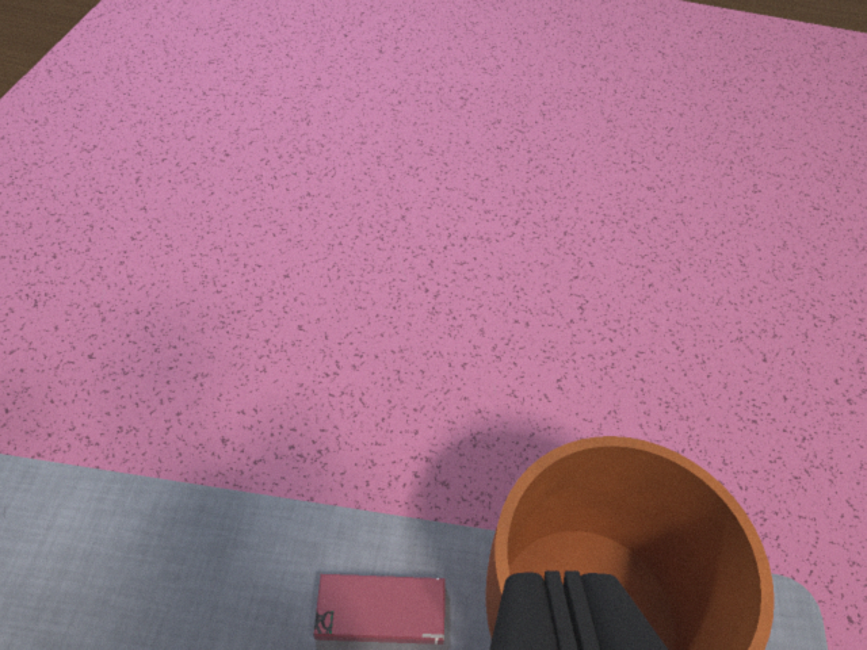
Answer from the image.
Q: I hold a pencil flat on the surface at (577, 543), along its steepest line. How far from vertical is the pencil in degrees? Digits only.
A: 90
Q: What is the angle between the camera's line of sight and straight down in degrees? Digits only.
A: 36
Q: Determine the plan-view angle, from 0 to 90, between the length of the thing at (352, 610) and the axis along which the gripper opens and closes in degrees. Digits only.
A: 1
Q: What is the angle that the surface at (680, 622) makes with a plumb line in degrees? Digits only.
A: 9
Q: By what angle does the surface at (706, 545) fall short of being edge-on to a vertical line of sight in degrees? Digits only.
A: 3
